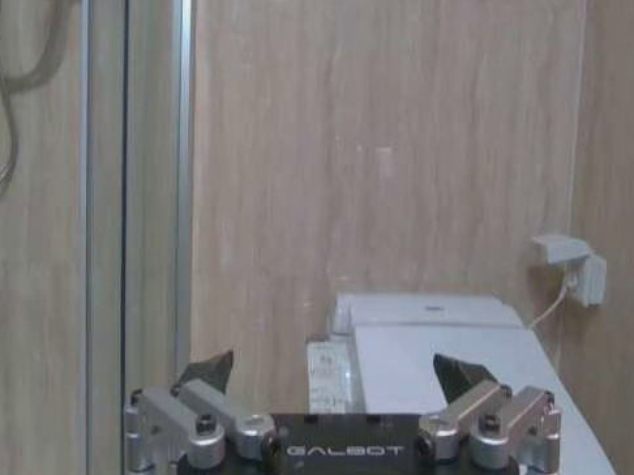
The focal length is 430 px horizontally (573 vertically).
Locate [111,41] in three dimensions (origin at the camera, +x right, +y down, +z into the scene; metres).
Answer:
(-0.338, -0.242, 0.687)

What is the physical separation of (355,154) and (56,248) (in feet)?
2.605

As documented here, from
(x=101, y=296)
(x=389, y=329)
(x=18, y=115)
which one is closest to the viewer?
(x=101, y=296)

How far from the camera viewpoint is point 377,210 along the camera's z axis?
1.135 metres

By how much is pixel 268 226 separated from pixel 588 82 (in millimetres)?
918

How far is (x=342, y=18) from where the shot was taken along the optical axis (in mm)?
1114

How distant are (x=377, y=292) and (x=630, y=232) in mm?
609

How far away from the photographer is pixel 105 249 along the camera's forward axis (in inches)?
27.68

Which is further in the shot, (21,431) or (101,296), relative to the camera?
(21,431)

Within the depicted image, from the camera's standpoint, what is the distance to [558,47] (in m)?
1.160

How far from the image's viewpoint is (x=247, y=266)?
3.666 ft

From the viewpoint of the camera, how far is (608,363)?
1025 mm

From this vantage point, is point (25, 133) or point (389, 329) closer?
point (389, 329)

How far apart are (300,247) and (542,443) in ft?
3.215

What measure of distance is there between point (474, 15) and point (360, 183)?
0.468m

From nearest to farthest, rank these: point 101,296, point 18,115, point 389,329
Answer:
point 101,296
point 389,329
point 18,115

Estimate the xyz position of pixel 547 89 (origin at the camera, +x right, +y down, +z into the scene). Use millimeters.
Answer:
(643, -310, 1160)

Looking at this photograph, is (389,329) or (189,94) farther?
(189,94)

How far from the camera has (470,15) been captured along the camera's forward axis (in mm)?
1138

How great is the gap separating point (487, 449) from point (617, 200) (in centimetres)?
111.5

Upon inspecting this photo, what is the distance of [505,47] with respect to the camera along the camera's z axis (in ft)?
3.763

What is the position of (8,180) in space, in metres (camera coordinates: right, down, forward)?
(-0.783, -0.108, 1.061)

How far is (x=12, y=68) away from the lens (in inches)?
41.45
